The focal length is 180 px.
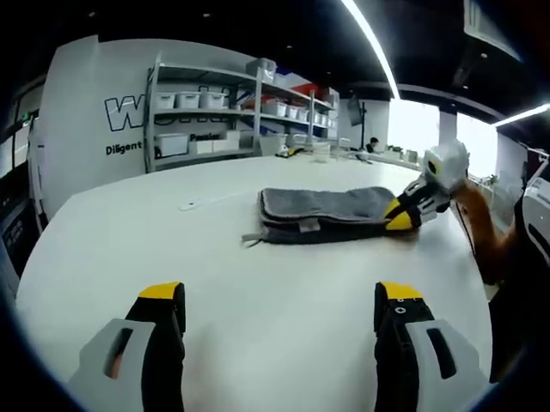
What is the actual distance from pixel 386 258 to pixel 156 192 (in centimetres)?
59.8

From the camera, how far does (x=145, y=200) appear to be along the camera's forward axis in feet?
1.326

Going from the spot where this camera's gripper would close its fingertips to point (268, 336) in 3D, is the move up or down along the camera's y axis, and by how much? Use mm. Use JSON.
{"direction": "down", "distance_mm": 60}

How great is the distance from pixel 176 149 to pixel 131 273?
2.249 m

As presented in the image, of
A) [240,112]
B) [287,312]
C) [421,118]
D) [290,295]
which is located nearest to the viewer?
[287,312]

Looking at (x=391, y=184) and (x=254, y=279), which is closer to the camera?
(x=254, y=279)

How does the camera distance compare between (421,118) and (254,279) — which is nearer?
(254,279)

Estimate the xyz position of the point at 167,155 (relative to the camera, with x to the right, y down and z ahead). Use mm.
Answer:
(-1368, -609, 1882)

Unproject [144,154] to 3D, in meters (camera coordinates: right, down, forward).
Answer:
(-1.808, -0.682, 1.910)

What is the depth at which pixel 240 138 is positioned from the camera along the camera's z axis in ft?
8.766

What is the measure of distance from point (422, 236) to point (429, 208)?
0.078 metres

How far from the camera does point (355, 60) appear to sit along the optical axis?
3.050 metres

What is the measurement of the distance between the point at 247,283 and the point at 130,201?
1.486ft

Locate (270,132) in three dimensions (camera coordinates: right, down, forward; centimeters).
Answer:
(-17.3, -156.2, 369.9)

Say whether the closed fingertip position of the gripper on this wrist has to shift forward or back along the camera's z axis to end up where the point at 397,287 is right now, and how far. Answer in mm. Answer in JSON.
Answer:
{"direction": "back", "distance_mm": 43}

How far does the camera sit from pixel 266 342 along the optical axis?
11.8 centimetres

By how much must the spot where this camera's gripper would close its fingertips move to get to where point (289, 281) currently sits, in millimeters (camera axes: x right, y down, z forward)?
(15, 34, 67)

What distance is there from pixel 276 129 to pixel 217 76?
6.533 feet

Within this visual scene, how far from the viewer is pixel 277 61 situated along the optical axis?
3136 millimetres

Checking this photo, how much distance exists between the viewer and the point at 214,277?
0.188m

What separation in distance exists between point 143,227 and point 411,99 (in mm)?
6995

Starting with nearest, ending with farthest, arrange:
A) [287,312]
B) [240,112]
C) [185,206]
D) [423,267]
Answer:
[287,312], [423,267], [185,206], [240,112]

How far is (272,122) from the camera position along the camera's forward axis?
12.033 ft

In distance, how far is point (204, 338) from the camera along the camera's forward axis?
0.371 ft

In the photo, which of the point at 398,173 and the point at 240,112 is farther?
the point at 240,112

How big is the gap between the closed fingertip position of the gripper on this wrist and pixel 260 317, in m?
0.057

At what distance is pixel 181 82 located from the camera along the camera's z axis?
1938mm
